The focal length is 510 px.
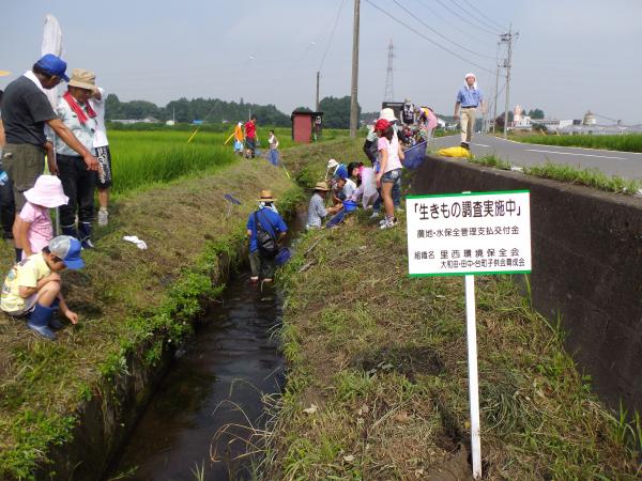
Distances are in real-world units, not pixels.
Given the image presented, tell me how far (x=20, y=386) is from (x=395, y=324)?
2.91m

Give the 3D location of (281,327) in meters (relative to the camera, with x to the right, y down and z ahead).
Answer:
(-0.46, 1.04, 6.09)

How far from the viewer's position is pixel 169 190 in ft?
33.0

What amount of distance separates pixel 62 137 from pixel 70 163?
2.62 ft

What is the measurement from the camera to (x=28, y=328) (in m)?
3.97

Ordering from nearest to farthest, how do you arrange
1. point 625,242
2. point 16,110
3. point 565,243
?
1. point 625,242
2. point 565,243
3. point 16,110

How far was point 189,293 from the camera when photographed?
6082mm

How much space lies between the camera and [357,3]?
2355 centimetres

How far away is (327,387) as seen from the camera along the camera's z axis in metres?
3.90

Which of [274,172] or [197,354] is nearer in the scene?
[197,354]

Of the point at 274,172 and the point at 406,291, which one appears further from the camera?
the point at 274,172

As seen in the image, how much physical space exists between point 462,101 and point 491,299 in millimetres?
6331

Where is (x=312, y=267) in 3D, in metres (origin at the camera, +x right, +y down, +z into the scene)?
(-0.11, 0.37, 7.05)

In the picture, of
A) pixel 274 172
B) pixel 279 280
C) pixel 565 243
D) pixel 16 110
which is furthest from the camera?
pixel 274 172

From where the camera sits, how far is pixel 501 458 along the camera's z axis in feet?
9.75

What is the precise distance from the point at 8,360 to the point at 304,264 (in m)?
4.30

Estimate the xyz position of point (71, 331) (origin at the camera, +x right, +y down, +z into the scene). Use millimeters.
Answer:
(-2049, 750, 4211)

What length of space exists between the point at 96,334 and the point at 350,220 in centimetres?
496

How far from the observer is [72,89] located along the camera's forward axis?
17.9ft

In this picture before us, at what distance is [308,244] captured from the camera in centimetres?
845

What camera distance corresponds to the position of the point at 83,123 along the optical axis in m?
5.70

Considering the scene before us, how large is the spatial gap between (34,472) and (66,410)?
49cm

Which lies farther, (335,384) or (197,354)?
(197,354)
